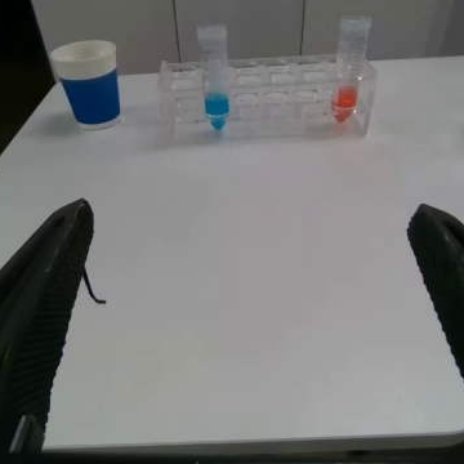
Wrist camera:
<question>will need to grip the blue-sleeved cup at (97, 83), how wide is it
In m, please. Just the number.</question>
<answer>0.065</answer>
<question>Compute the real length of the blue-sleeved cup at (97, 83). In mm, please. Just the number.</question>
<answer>106</answer>
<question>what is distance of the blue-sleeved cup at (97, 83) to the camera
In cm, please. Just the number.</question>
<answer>49.5</answer>
